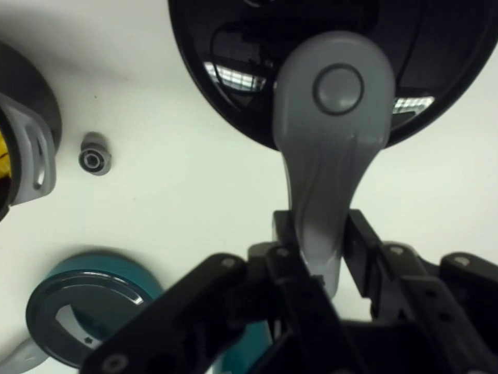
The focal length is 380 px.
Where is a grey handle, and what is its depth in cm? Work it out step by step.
Location: (34, 139)
Opposite edges: (21, 104), (37, 198)
Size in pixels = √((37 − 21)² + (198 − 104)²) = 95 px
True size ≈ 5.3 cm
Depth = focal length × true size / size in pixels = 380 × 5.3 / 95 = 21.2 cm
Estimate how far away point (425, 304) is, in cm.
9.3
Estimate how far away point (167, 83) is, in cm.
26.9
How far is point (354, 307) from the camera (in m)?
0.366
